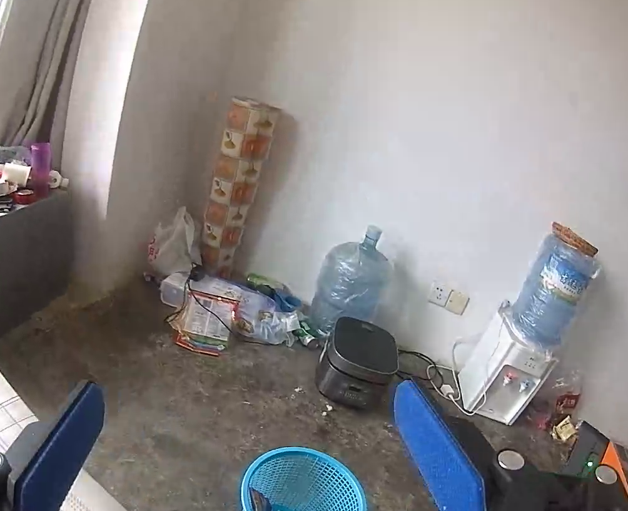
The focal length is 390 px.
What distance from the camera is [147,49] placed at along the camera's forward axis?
1015mm

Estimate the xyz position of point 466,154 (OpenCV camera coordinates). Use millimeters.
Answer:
(606, -391, 1386)

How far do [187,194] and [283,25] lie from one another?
0.844 m

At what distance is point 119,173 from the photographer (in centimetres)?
115.1

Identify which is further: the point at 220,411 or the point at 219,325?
the point at 219,325

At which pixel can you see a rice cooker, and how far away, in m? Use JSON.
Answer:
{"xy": [357, 361], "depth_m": 1.127}

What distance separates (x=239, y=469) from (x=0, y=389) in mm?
683

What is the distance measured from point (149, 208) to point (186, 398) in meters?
0.752

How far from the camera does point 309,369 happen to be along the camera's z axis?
1.323 metres

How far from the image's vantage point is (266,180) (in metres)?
1.618

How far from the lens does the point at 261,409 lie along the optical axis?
3.495 feet

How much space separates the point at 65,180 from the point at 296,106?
935mm

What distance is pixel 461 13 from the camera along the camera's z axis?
122.5 centimetres

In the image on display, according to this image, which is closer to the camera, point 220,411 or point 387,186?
point 220,411

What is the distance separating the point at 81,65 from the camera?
1032 mm

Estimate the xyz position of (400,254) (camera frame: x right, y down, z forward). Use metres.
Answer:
(0.359, -0.007, 1.562)

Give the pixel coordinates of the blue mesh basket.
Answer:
(302,501)

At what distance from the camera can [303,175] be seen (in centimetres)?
157.1

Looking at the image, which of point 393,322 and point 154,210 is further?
point 393,322
